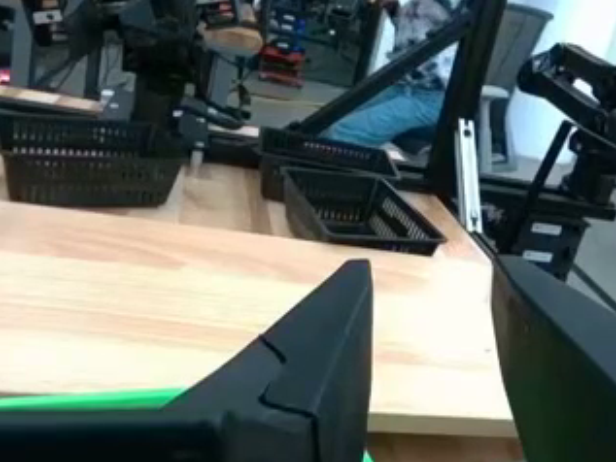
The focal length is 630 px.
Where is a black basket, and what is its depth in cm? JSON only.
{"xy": [348, 210], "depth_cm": 67.5}
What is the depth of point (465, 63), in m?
0.795
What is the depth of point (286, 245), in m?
0.491
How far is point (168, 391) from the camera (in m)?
0.300
